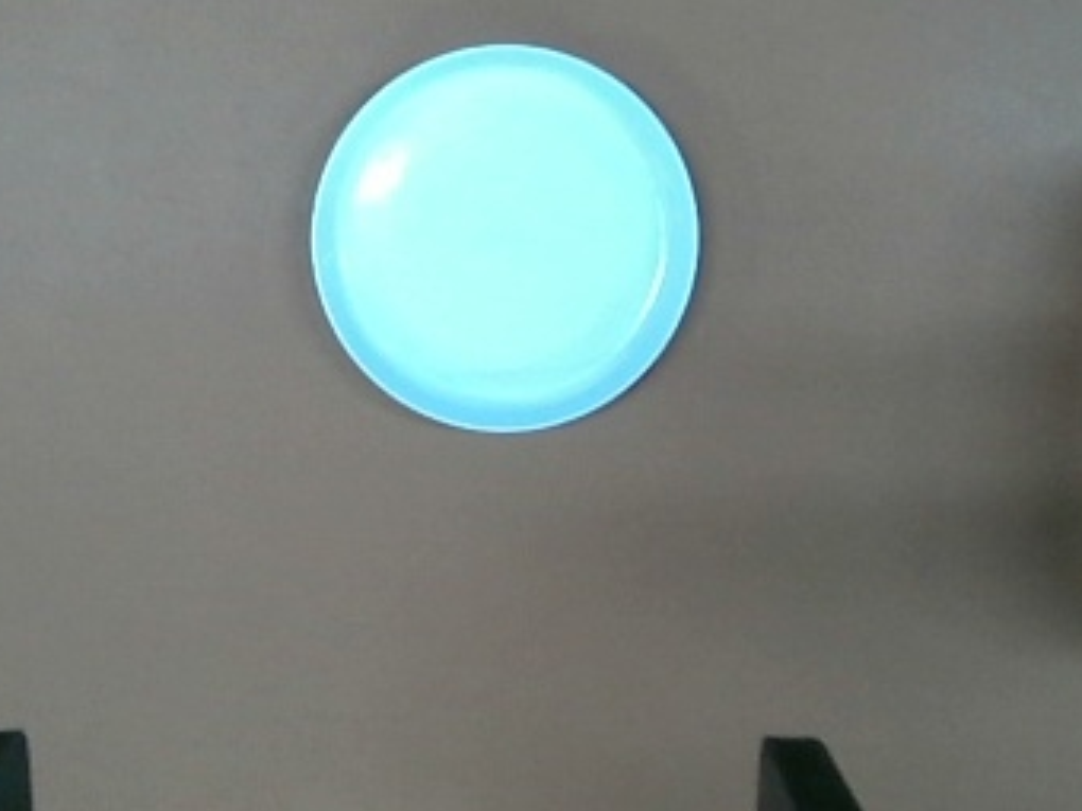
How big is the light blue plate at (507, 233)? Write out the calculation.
True size ≈ 18.6 cm
Edge pixels: (313, 238), (698, 238)
Size in pixels = 698 − 313 = 385 px
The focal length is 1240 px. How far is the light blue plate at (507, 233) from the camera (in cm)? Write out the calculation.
Depth = focal length × true size ÷ size in pixels = 1240 × 18.6 ÷ 385 = 59.9 cm
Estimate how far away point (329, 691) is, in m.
0.631
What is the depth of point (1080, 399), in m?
0.610
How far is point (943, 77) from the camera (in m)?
0.598
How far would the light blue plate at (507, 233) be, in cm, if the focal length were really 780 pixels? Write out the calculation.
Depth = focal length × true size ÷ size in pixels = 780 × 18.6 ÷ 385 = 37.7 cm
